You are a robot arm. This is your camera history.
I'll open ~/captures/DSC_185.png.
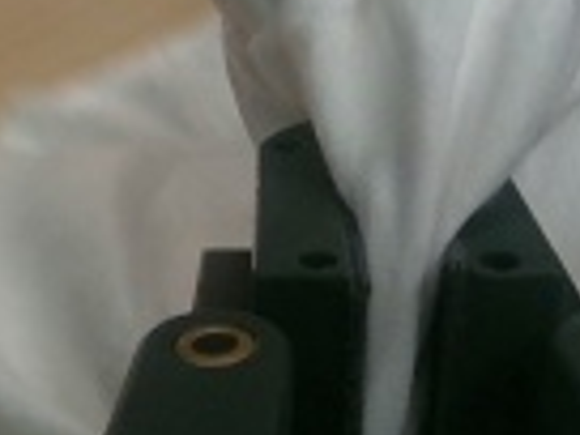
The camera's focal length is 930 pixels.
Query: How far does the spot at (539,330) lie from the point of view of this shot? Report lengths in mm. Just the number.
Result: 80
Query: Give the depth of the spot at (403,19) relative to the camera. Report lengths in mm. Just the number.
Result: 98
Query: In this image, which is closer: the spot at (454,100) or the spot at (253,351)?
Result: spot at (253,351)
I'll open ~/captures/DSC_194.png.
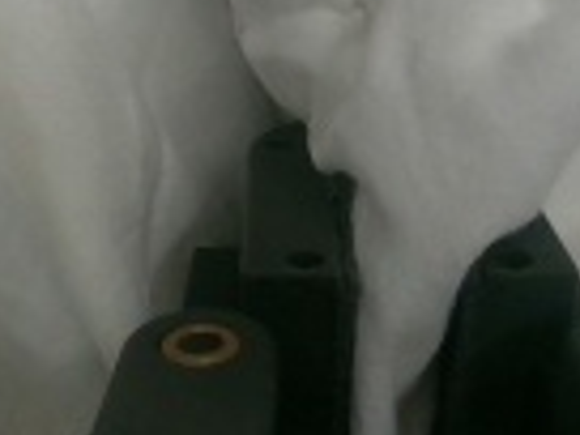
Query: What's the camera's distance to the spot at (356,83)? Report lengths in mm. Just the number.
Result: 95
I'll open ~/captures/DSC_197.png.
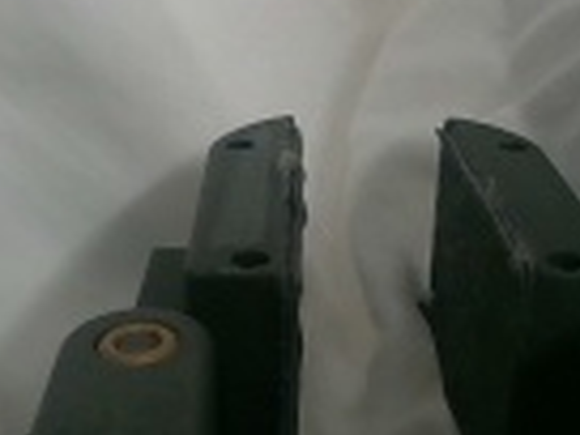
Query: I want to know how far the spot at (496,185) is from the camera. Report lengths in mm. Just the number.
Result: 92
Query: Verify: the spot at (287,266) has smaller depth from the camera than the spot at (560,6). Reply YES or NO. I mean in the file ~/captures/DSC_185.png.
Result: YES
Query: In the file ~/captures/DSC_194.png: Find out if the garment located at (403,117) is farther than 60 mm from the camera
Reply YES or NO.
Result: YES
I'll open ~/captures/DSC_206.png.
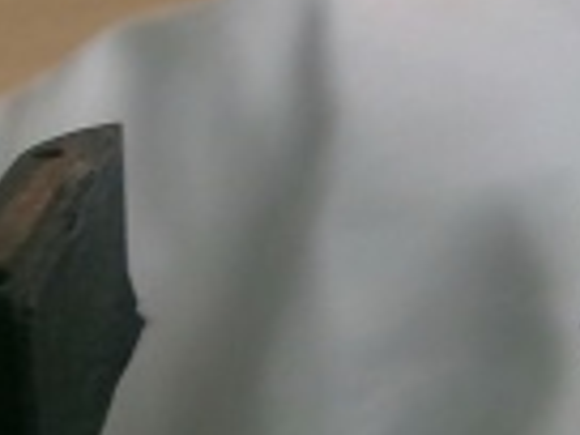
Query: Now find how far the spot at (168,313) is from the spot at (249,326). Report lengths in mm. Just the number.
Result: 16
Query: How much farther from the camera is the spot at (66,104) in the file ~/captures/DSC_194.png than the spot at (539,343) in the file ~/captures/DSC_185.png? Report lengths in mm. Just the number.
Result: 24
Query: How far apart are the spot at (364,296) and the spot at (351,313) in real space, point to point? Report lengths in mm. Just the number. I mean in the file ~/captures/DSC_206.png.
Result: 4
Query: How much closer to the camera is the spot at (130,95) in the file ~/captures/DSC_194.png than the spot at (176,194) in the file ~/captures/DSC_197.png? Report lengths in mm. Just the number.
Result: 26
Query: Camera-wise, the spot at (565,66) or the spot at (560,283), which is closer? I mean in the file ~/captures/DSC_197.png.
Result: spot at (560,283)
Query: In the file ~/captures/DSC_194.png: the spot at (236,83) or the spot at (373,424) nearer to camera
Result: spot at (373,424)
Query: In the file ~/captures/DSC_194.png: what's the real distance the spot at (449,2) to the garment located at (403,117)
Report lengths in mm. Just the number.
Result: 15
